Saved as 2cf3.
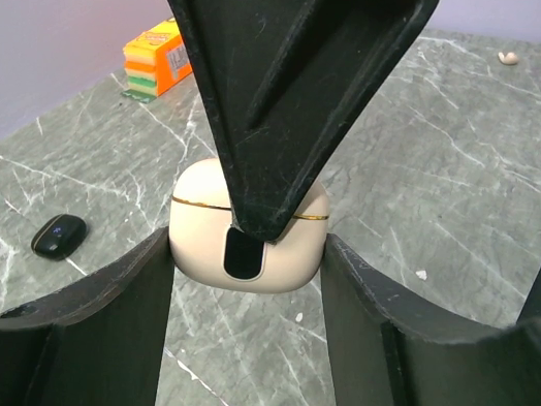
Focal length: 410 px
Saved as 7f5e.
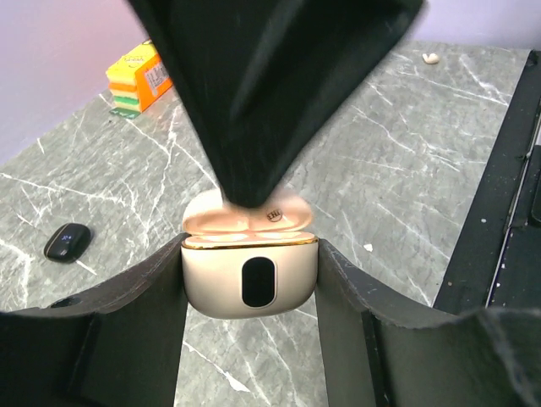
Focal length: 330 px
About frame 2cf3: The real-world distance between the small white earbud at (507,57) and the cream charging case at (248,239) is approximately 0.543 m.
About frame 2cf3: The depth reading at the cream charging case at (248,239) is 0.130 m.
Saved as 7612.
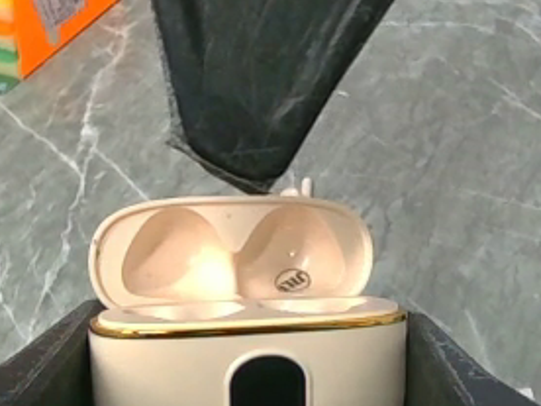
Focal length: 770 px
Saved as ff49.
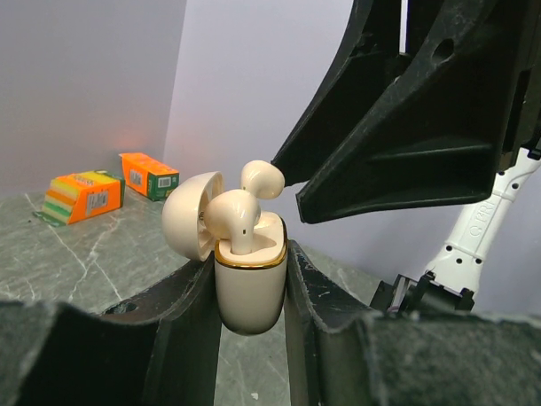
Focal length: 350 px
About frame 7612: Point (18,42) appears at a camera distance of 0.627 m.
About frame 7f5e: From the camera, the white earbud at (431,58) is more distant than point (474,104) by 0.082 m.
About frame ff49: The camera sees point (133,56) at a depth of 0.814 m.
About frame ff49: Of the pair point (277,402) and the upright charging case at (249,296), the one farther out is point (277,402).
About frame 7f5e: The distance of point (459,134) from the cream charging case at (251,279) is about 0.400 m.
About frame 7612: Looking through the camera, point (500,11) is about 0.574 m away.
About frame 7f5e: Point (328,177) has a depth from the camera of 0.408 m.
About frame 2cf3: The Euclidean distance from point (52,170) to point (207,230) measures 0.492 m.
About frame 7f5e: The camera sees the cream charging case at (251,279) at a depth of 0.118 m.
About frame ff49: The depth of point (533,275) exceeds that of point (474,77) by 0.530 m.
